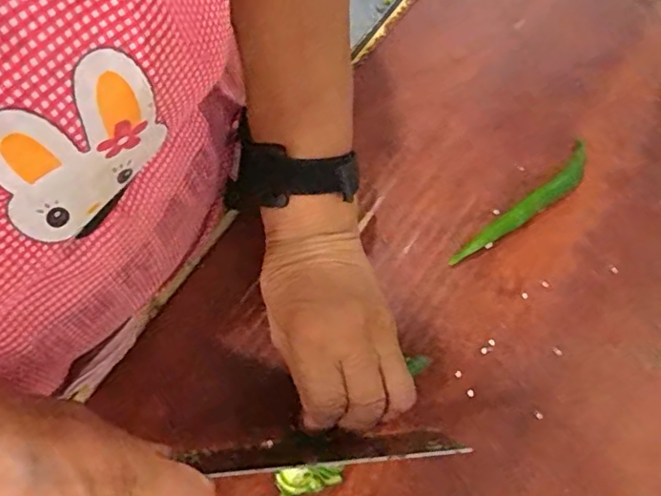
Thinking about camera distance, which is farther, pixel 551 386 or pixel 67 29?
pixel 551 386

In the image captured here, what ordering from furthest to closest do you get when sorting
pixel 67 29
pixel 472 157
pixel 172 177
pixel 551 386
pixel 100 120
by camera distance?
pixel 472 157, pixel 551 386, pixel 172 177, pixel 100 120, pixel 67 29

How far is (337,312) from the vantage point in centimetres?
29.8

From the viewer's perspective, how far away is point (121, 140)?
192 mm

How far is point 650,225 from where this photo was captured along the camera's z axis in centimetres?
40.6

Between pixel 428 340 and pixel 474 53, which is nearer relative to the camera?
pixel 428 340

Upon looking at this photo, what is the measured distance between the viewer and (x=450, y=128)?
0.423 m

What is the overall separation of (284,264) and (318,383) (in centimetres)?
6.9

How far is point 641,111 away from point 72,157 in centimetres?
40.7

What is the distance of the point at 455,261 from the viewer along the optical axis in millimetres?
390

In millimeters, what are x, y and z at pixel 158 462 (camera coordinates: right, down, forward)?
(-74, 91, 242)

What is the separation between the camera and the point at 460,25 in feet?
1.478

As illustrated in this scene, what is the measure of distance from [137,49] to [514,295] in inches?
11.58

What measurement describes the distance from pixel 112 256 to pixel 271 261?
9.2 centimetres

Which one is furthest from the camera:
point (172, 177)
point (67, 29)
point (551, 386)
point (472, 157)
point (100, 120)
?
point (472, 157)

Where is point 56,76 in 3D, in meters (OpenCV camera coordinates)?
(-0.081, -0.051, 0.161)

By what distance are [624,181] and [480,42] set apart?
0.489ft

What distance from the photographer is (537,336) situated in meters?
0.380

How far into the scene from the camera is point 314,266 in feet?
1.044

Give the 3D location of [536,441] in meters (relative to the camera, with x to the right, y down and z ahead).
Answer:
(0.123, 0.116, 0.358)

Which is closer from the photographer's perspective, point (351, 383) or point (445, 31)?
point (351, 383)

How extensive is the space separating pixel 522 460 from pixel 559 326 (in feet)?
0.287

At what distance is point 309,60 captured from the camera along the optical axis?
0.279 m
